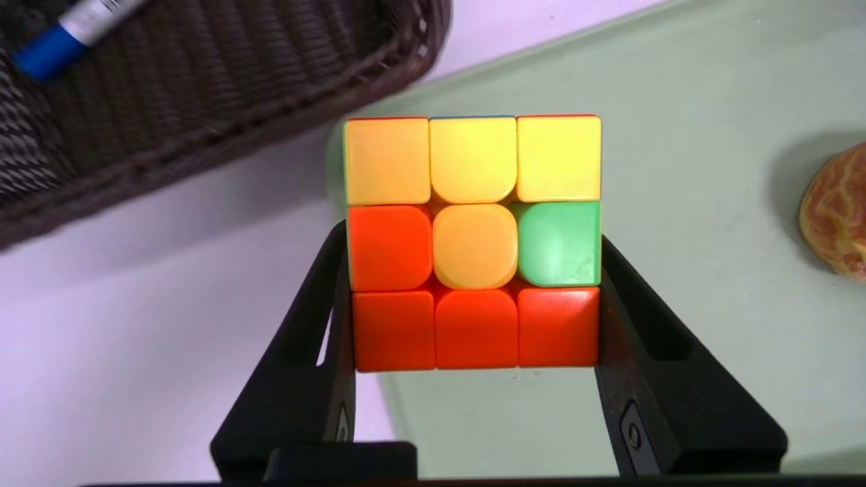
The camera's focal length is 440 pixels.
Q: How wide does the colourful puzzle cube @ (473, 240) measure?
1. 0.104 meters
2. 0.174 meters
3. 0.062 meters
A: 3. 0.062 meters
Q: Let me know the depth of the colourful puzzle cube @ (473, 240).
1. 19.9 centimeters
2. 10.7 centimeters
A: 2. 10.7 centimeters
